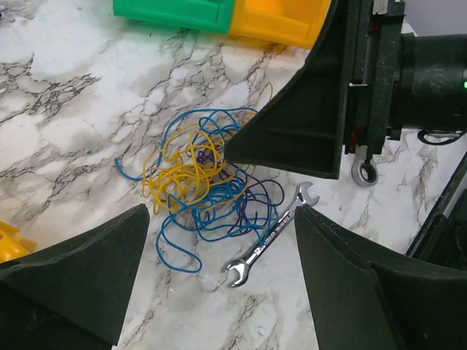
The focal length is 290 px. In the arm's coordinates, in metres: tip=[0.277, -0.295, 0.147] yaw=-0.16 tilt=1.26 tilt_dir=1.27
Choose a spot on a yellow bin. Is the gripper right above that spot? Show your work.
Yellow bin: at (289, 22)
Going straight down, the gripper lands at: (175, 244)
Offset right in the image ~ 0.107 m
Offset up in the image ~ 0.258 m
Image right, in the arm's axes = (cos(yaw), sin(yaw)) = (cos(-0.16), sin(-0.16)) = (0.987, -0.159)
Image up, in the arm's axes = (-sin(yaw), cos(yaw)) = (0.159, 0.987)
Move = offset right * image right + offset up * image up = 0.107 * (0.987, -0.159) + 0.258 * (0.159, 0.987) = (0.147, 0.238) m
Goal = tip + move = (0.277, -0.295) + (0.147, 0.238) = (0.424, -0.057) m
Length of the move = sqrt(0.147**2 + 0.238**2) = 0.280 m
Lined up (within 0.02 m)? 0.280 >= 0.02, so no
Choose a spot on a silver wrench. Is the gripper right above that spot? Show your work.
Silver wrench: at (242, 264)
Going straight down, the gripper lands at: (175, 244)
Offset right in the image ~ 0.065 m
Offset up in the image ~ -0.016 m
Image right, in the arm's axes = (cos(yaw), sin(yaw)) = (cos(-0.16), sin(-0.16)) = (0.987, -0.159)
Image up, in the arm's axes = (-sin(yaw), cos(yaw)) = (0.159, 0.987)
Move = offset right * image right + offset up * image up = 0.065 * (0.987, -0.159) + (-0.016) * (0.159, 0.987) = (0.062, -0.026) m
Goal = tip + move = (0.277, -0.295) + (0.062, -0.026) = (0.339, -0.321) m
Length of the move = sqrt(0.062**2 + (-0.026)**2) = 0.067 m
Lined up (within 0.02 m)? 0.067 >= 0.02, so no
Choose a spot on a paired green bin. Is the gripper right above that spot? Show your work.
Paired green bin: at (201, 14)
Going straight down, the gripper lands at: (175, 244)
Offset right in the image ~ 0.002 m
Offset up in the image ~ 0.233 m
Image right, in the arm's axes = (cos(yaw), sin(yaw)) = (cos(-0.16), sin(-0.16)) = (0.987, -0.159)
Image up, in the arm's axes = (-sin(yaw), cos(yaw)) = (0.159, 0.987)
Move = offset right * image right + offset up * image up = 0.002 * (0.987, -0.159) + 0.233 * (0.159, 0.987) = (0.039, 0.230) m
Goal = tip + move = (0.277, -0.295) + (0.039, 0.230) = (0.316, -0.065) m
Length of the move = sqrt(0.039**2 + 0.230**2) = 0.233 m
Lined up (within 0.02 m)? 0.233 >= 0.02, so no
